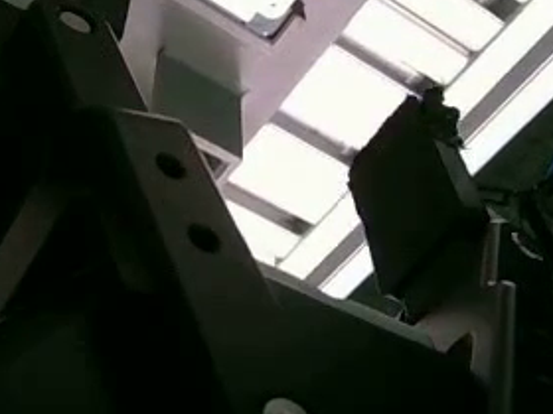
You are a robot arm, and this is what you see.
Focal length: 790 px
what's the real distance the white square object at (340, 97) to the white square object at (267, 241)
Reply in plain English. The distance separating the white square object at (340, 97) and the white square object at (267, 241) is roughly 3.0 in.
